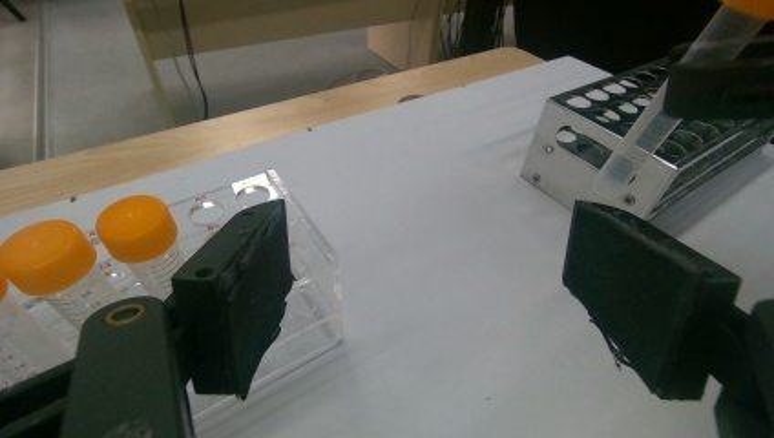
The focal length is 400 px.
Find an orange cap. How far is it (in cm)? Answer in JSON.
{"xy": [135, 223], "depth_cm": 12.1}
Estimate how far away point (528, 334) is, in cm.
23.6
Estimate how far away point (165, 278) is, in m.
0.129
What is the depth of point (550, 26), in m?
1.263
